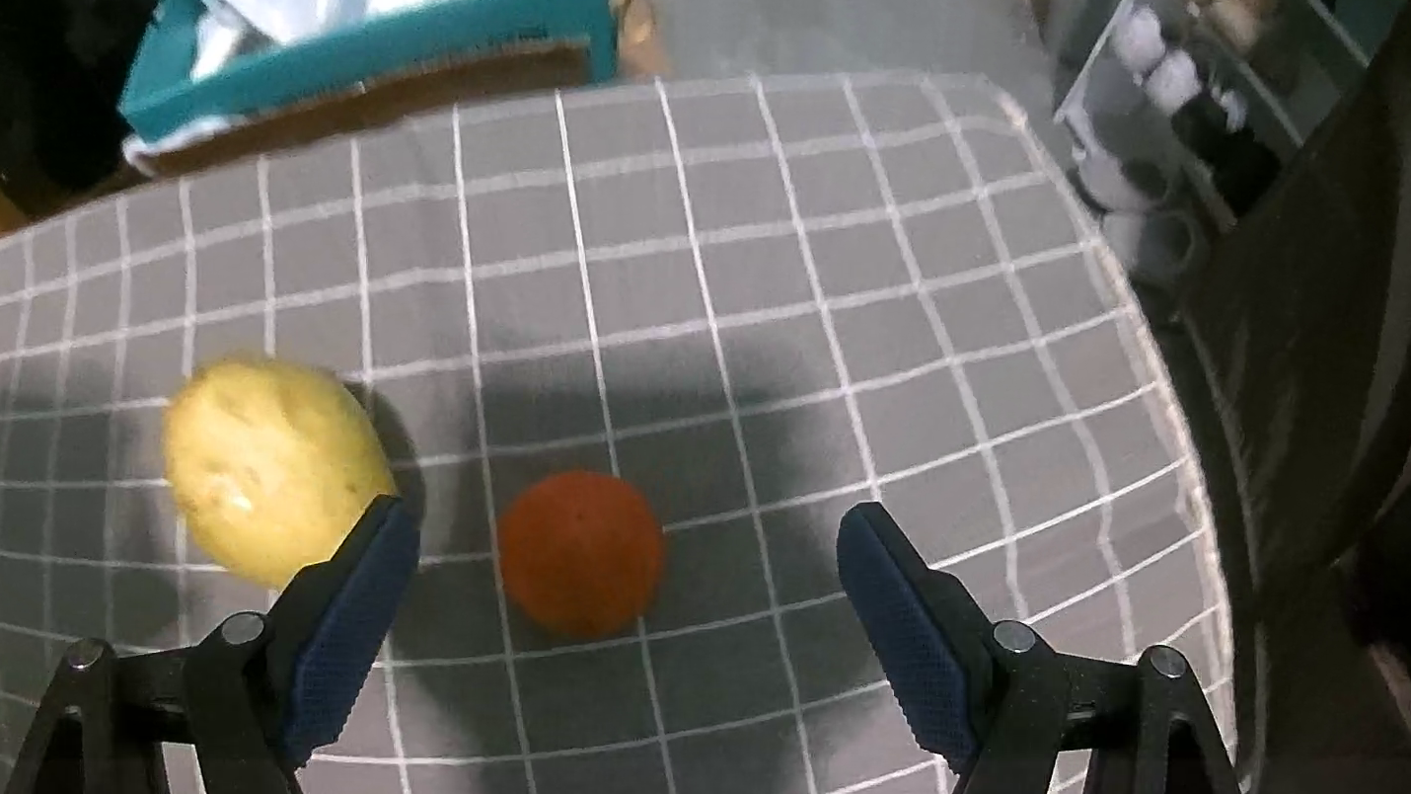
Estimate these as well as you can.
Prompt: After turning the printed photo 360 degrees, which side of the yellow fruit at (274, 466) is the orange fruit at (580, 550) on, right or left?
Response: Right

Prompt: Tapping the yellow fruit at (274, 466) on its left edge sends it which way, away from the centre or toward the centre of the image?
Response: Toward the centre

